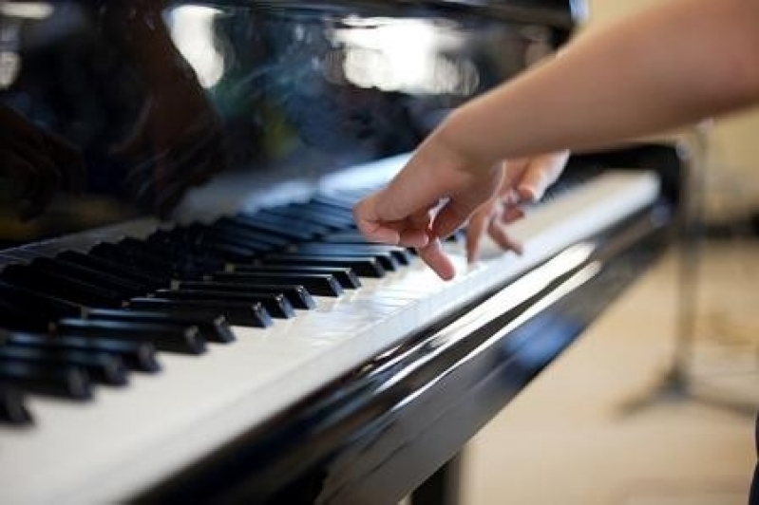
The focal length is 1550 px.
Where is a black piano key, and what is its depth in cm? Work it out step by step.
Pixel: (138, 334)
Edge pixels: (56, 325), (204, 342)
Span in pixels = sqrt((204 - 56)^2 + (342 - 325)^2) = 149 px
Actual span ≈ 7.5 cm
Depth = focal length * actual span / span in pixels = 1550 * 7.5 / 149 = 78.0 cm
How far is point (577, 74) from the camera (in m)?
0.795
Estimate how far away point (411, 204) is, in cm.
88.8
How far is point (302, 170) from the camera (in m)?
1.130
